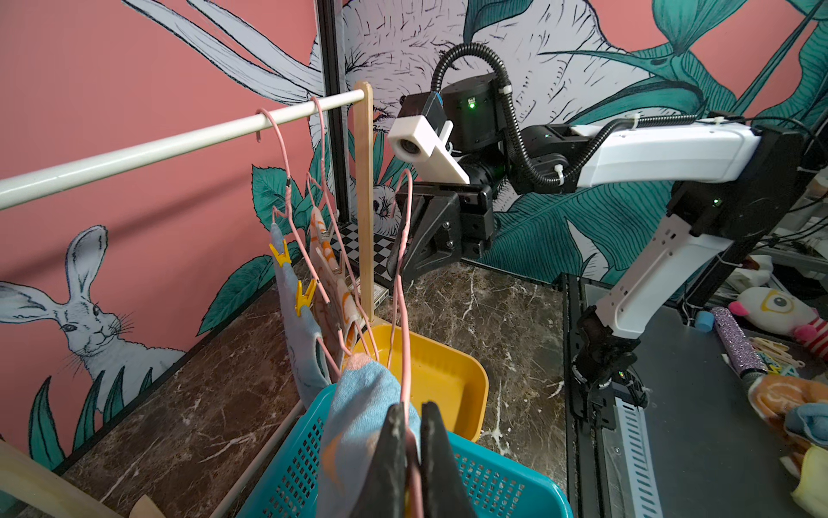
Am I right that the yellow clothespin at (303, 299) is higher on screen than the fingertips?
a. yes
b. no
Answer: a.
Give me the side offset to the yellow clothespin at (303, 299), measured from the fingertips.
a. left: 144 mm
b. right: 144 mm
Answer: a.
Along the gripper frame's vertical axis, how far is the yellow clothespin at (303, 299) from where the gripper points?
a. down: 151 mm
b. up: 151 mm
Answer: a.
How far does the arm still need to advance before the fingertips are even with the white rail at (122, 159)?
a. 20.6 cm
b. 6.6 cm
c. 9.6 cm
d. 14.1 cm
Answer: d.
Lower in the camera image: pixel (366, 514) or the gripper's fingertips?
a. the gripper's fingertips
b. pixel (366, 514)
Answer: b.
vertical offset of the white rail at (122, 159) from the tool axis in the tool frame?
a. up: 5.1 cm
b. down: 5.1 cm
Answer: a.
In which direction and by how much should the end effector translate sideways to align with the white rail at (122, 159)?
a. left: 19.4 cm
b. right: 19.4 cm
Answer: a.
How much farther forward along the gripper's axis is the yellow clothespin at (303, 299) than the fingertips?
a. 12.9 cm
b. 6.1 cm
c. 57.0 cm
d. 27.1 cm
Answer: d.
